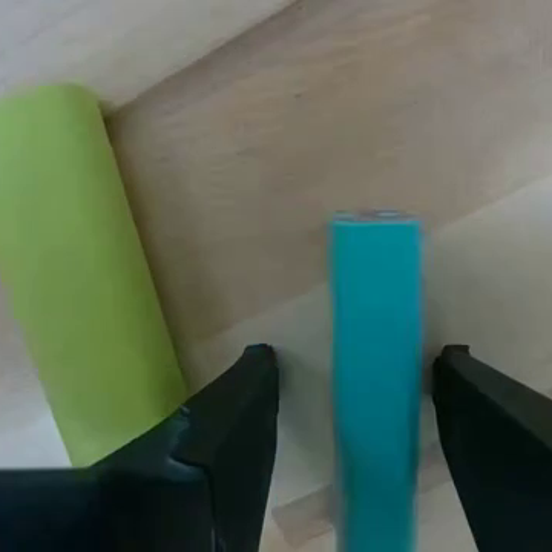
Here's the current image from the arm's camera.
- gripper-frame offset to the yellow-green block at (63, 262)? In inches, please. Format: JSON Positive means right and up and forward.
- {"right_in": -2.1, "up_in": 1.2, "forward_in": -0.6}
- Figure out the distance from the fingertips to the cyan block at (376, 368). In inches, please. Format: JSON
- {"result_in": 0.9}
